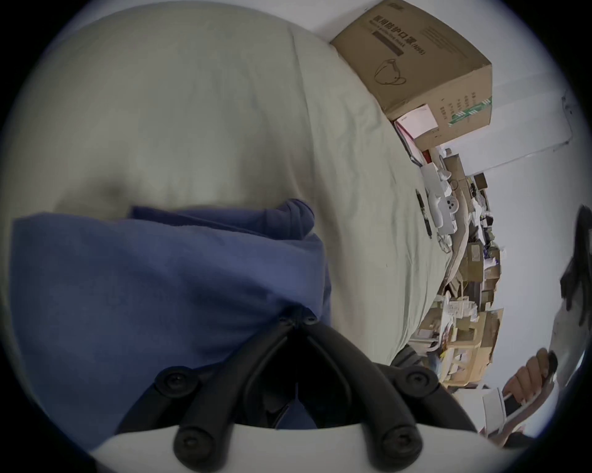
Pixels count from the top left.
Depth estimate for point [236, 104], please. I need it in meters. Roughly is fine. About 0.13 m
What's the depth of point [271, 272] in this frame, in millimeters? About 101 mm
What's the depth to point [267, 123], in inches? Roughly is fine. About 6 in
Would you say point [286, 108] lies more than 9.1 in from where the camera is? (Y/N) N
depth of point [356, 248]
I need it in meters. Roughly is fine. About 0.18 m
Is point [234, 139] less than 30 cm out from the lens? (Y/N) Y
